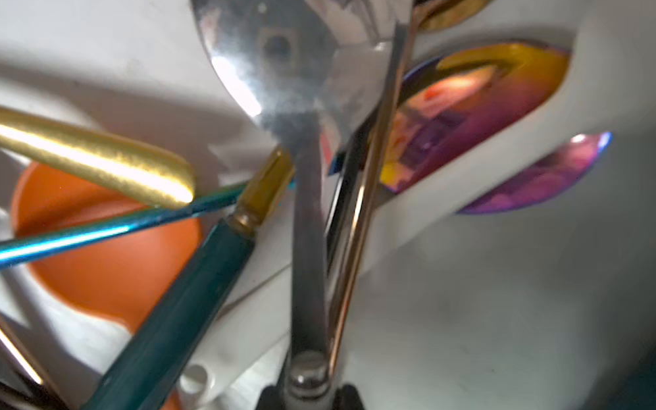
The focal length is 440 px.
Q: Distance of pixel column 81, row 39 from camera < 2 inches? Write 1 for yes and 0 for no.
A: 0
Q: Compute the depth of pixel column 285, row 118 in camera coordinates. Report lengths in inches. Digits only.
A: 3.3
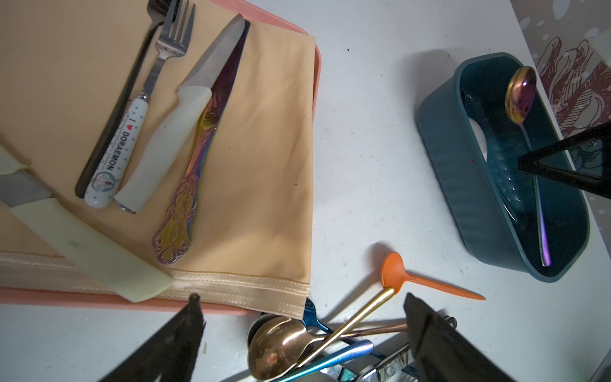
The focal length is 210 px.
Q: Distance of pixel column 214, row 212 from camera < 4 inches? Write 1 for yes and 0 for no.
A: 0
Q: Compute the depth of pixel column 100, row 252 in camera coordinates. Report lengths in inches. Digits only.
A: 5.7
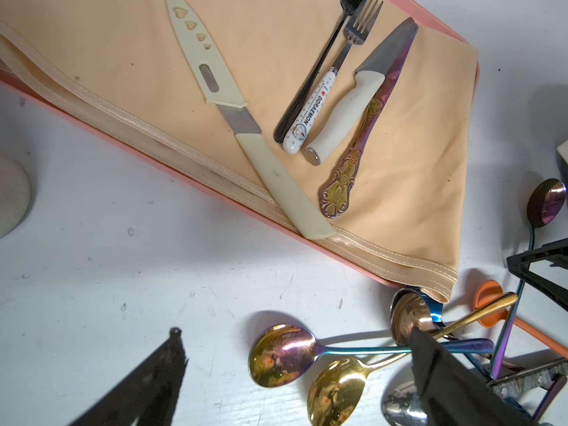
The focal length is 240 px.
Q: Distance of pixel column 83, row 254 from camera < 3 inches? Write 1 for yes and 0 for no.
A: 0
Q: Compute the depth of pixel column 200, row 168 in camera coordinates. Report lengths in inches. Digits only.
A: 7.4
